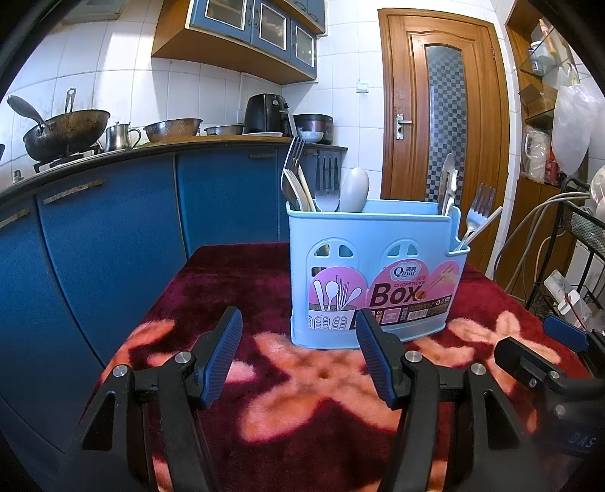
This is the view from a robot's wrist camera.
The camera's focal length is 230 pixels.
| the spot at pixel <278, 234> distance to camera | 41.1 in |
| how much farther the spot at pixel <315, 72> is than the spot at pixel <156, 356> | 45.4 in |
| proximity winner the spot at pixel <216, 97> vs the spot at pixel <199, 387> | the spot at pixel <199, 387> |
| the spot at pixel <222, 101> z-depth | 43.8 in |
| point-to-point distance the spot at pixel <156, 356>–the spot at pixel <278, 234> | 34.6 in |
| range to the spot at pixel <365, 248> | 7.2 in |
